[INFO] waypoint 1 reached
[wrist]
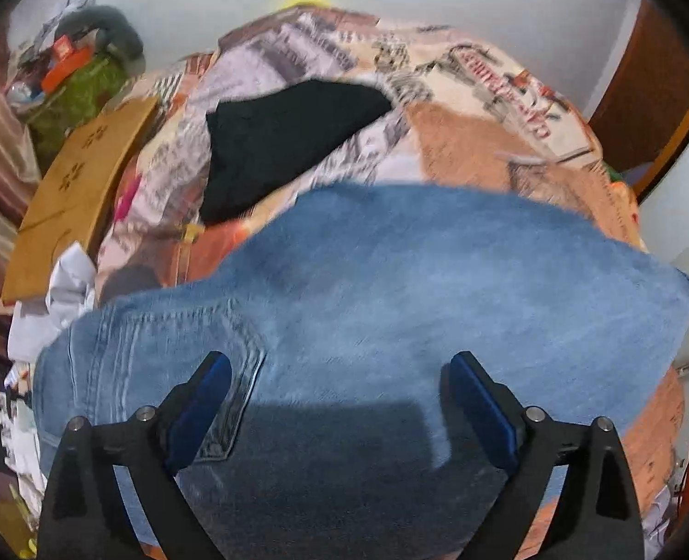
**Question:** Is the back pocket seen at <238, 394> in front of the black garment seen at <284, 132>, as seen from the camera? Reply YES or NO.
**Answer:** YES.

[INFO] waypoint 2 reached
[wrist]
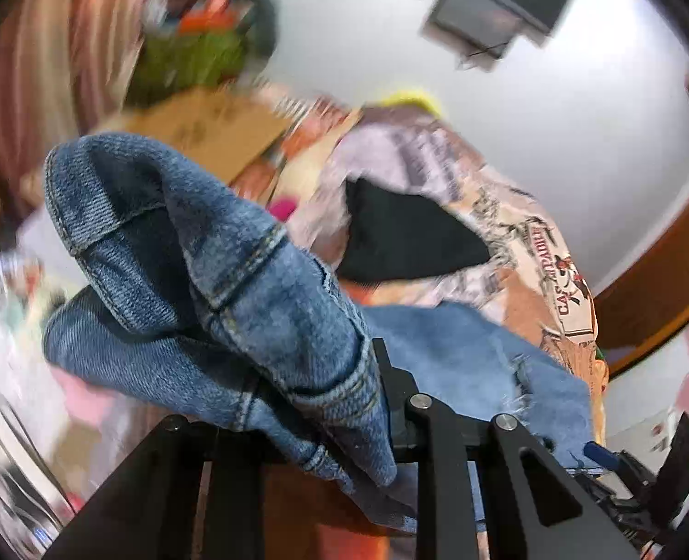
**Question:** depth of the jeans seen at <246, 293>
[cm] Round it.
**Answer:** 5

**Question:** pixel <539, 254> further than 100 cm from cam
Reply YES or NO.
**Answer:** NO.

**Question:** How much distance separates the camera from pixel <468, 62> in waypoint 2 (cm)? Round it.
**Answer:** 101

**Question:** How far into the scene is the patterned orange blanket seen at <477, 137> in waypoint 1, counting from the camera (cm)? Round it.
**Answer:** 26

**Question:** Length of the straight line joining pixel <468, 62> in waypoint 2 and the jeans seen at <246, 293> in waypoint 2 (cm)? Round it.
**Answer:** 161

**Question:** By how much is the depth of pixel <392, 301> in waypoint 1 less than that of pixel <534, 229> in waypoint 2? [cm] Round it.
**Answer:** 47

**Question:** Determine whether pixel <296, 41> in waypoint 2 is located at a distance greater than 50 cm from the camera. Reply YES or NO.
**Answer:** YES.

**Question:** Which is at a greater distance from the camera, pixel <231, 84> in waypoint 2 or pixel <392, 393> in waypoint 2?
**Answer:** pixel <231, 84> in waypoint 2

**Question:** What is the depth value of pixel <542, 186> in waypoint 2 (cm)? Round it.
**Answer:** 139

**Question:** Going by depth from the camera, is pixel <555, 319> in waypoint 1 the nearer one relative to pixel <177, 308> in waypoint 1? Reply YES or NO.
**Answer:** YES.

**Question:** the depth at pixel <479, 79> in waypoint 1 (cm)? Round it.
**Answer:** 39

